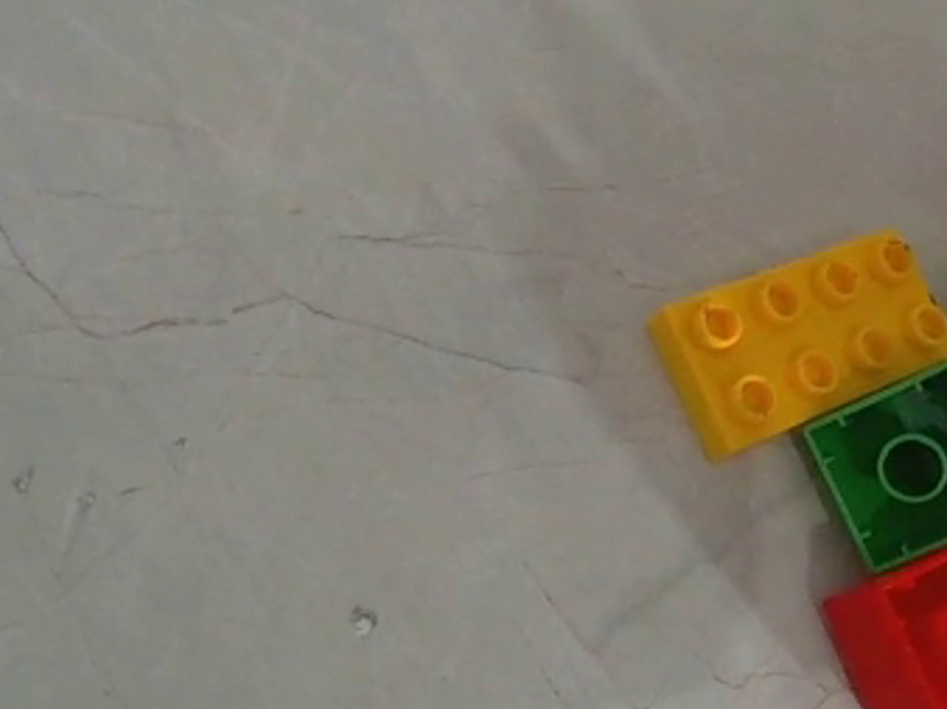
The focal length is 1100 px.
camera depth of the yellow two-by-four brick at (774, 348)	22cm
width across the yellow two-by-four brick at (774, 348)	3cm
